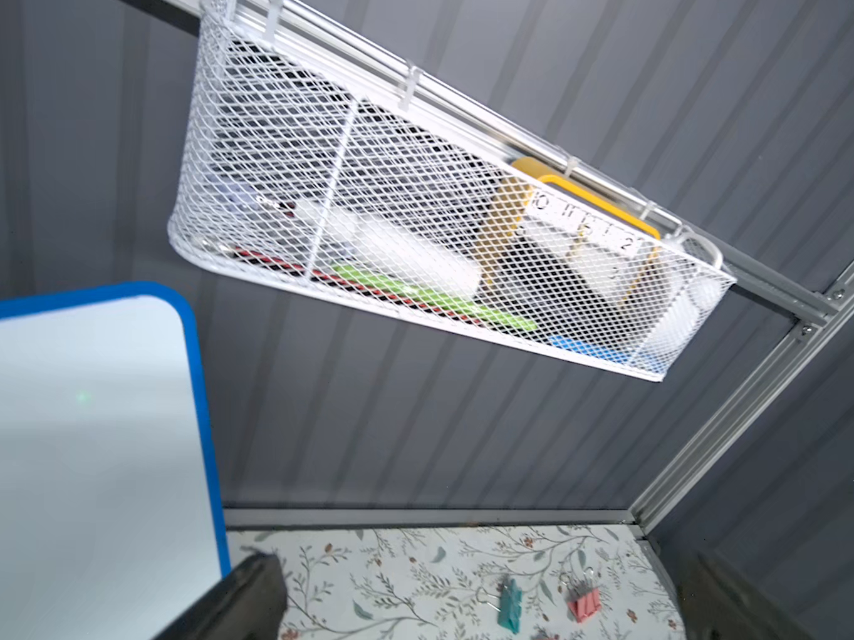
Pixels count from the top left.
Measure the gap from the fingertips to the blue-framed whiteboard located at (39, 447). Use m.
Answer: 0.171 m, roughly.
